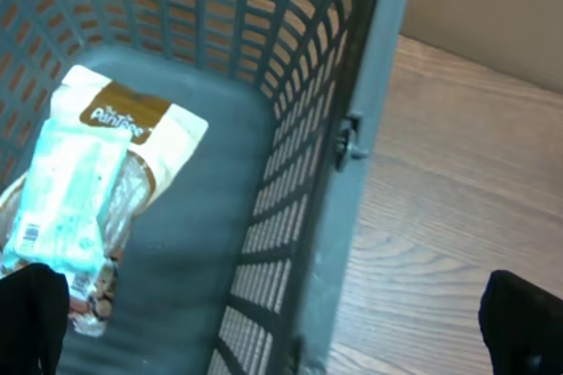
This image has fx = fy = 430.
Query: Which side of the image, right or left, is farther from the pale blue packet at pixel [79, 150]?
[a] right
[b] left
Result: [a]
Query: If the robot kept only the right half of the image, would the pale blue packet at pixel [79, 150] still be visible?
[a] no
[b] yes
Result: [a]
